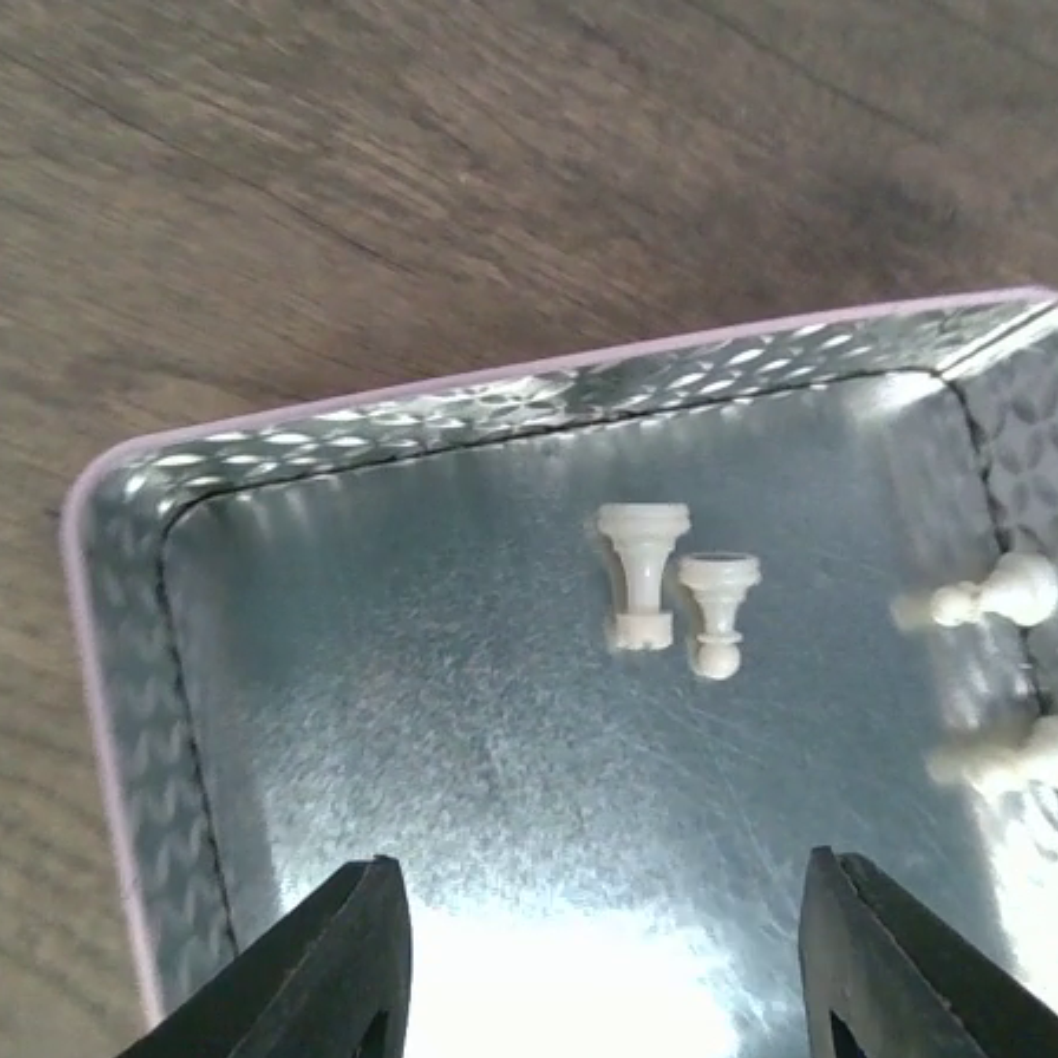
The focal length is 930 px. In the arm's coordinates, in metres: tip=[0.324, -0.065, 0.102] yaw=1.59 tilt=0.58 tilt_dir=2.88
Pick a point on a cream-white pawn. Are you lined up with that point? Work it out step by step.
Cream-white pawn: pixel (721, 577)
Spot straight below the gripper: (528, 806)
Error right in the image ≈ 0.038 m
Error up in the image ≈ 0.044 m
Image right, in the arm's axes = (cos(yaw), sin(yaw)) = (cos(1.59), sin(1.59)) = (-0.019, 1.000)
Image up, in the arm's axes = (-sin(yaw), cos(yaw)) = (-1.000, -0.019)
Move = error right × image right + error up × image up = 0.038 × (-0.019, 1.000) + 0.044 × (-1.000, -0.019) = (-0.045, 0.037) m
New position = tip + move = (0.324, -0.065) + (-0.045, 0.037) = (0.279, -0.028) m
Distance to move = √((-0.045)² + 0.037²) = 0.058 m
Lined up (within 0.02 m)? 0.058 ≥ 0.02, so no
